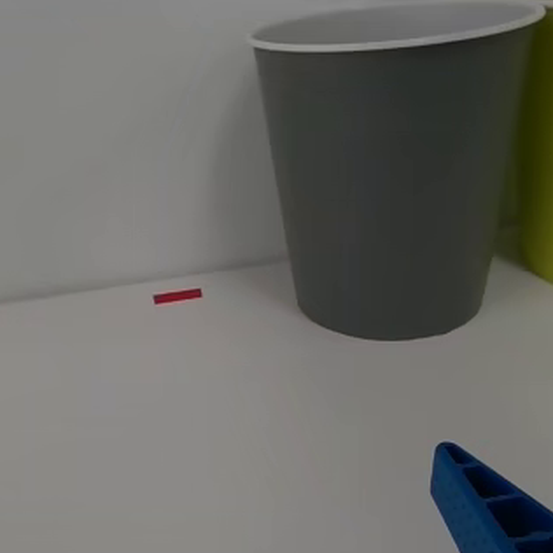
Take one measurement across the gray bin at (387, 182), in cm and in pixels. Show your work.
True span ≈ 28.2 cm
Edges: (395, 6), (424, 339)
Span in the image = √((424 - 395)² + (339 - 6)²) = 334 px
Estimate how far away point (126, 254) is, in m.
0.67
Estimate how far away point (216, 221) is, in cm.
66.4
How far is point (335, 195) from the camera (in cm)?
48.9
